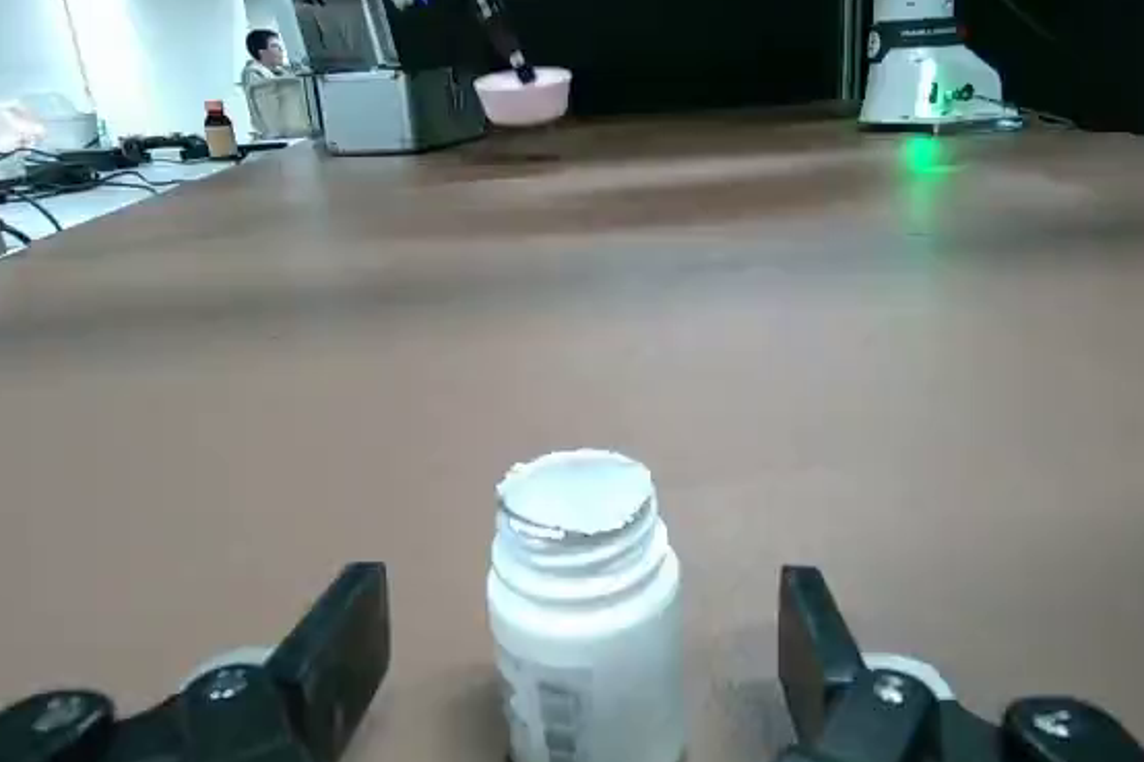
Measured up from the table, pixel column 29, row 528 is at zero centimetres.
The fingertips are three centimetres off the table.
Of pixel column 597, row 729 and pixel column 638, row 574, pixel column 597, row 729 is lower.
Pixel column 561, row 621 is four centimetres above the table.
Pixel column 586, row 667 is three centimetres above the table.
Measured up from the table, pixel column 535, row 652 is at four centimetres.
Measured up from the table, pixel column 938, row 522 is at zero centimetres.
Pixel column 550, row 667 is three centimetres above the table.
